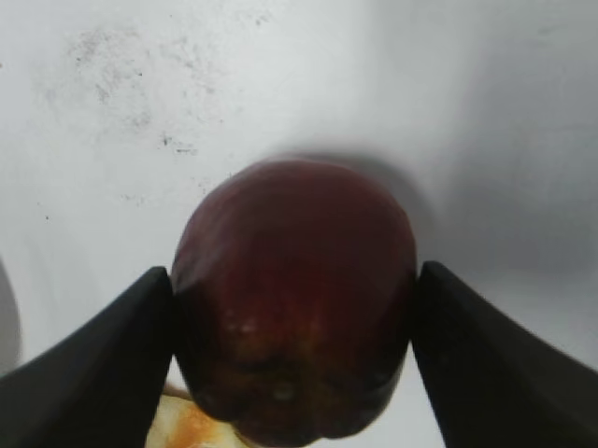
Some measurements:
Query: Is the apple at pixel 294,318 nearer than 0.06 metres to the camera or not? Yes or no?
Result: No
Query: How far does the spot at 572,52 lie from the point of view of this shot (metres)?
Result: 0.137 metres
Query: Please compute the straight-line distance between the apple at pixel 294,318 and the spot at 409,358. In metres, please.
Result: 0.108 metres
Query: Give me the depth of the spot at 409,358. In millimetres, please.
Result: 188 millimetres
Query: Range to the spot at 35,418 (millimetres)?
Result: 62 millimetres
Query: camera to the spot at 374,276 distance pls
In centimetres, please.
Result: 10.7 centimetres
